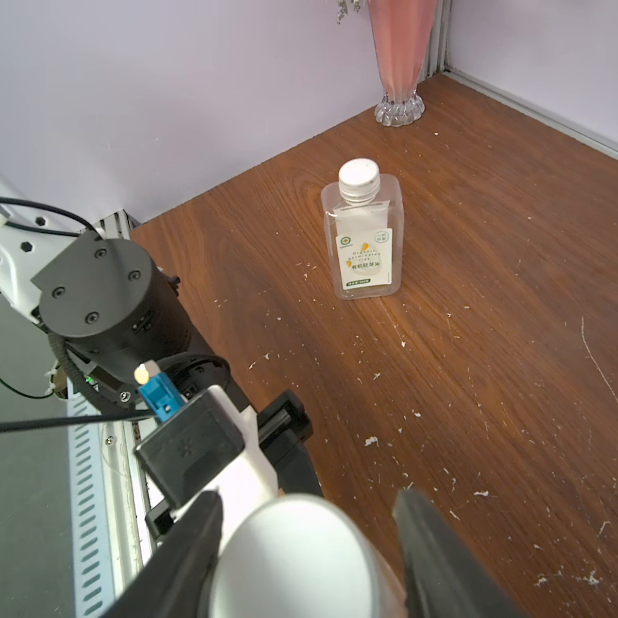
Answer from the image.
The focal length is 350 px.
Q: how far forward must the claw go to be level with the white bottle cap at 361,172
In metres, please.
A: 0.293 metres.
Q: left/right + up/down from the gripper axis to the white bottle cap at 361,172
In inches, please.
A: 2.4 inches to the right; 2.0 inches up.
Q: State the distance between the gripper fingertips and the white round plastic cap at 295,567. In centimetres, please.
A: 2.1 centimetres.
